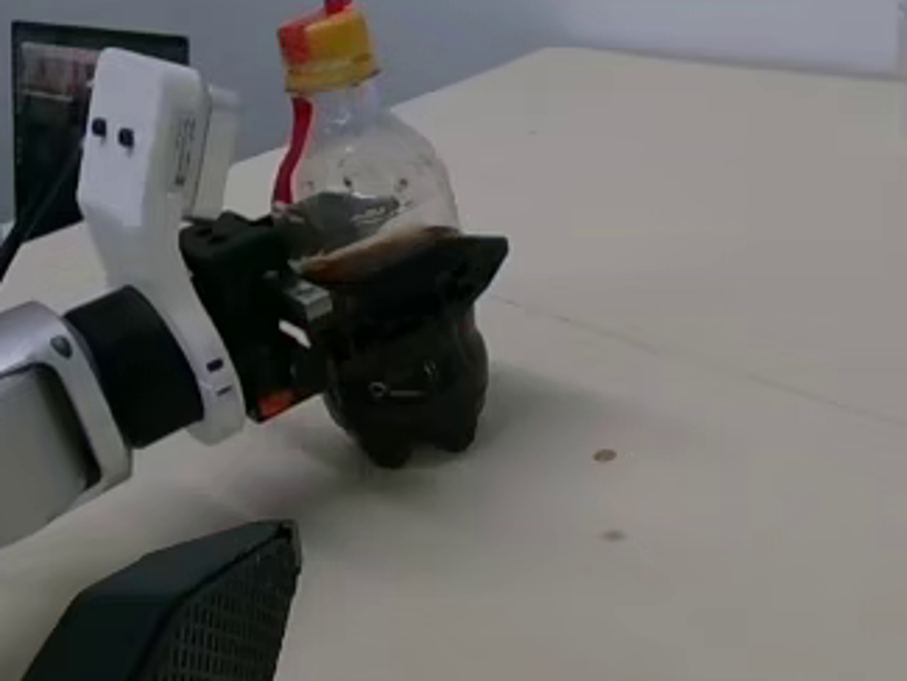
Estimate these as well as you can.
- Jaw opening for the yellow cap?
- 1.1 inches
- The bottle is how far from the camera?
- 14.5 inches
